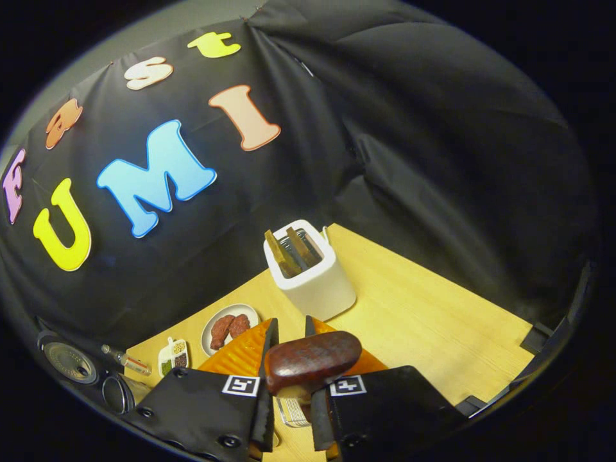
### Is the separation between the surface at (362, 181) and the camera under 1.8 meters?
Yes

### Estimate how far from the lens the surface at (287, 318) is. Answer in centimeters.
45

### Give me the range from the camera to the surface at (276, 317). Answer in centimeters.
47

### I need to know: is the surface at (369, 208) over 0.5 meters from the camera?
Yes

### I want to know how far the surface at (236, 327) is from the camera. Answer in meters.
0.45

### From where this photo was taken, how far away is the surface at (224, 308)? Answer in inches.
21

